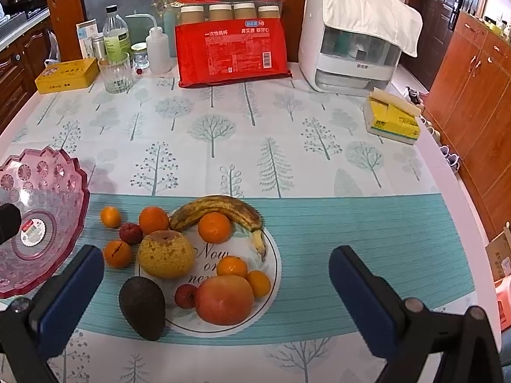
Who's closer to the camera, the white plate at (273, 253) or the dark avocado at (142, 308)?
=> The dark avocado is closest.
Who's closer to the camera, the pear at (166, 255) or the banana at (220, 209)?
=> The pear is closest.
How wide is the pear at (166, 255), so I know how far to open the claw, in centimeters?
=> Something like 7.5 centimeters.
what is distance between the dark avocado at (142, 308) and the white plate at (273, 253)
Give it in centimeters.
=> Just about 19.8 centimeters.
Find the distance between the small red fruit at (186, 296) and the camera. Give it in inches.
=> The camera is 11.9 inches from the small red fruit at (186, 296).
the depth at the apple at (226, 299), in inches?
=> The apple at (226, 299) sits about 10.5 inches away.
